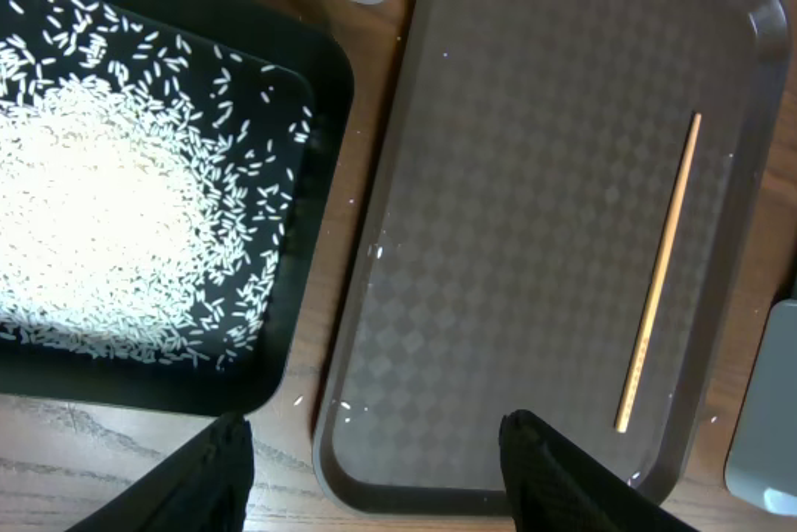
Please estimate how far the brown tray at (554, 87) lies ahead of the gripper tips along its pointing axis. Answer in cm.
=> 25.5
Would a move to the left bring the gripper in line with the brown tray at (554, 87)?
=> Nope.
